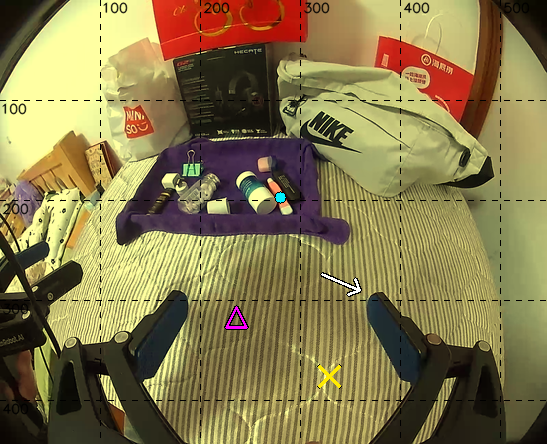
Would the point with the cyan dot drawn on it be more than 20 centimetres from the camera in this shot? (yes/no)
Yes
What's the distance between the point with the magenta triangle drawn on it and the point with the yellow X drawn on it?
13.6 centimetres
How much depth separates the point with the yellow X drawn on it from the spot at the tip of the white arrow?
6.0 centimetres
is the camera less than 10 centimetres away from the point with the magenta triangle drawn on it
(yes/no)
No
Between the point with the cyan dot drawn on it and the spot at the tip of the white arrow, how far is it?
18.6 centimetres
